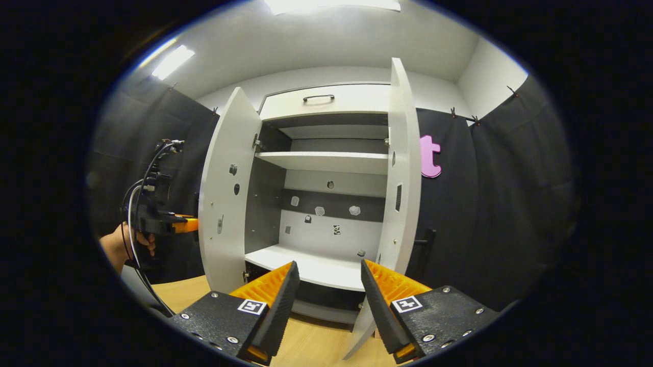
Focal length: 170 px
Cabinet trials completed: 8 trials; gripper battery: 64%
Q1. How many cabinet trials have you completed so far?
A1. 8 trials

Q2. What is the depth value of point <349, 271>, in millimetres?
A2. I'd estimate 613 millimeters.

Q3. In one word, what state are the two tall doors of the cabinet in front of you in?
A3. Open

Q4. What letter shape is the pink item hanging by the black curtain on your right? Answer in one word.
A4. T

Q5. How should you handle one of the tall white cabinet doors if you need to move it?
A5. Grip it by its free edge and swing it slowly around its hinges without forcing it.

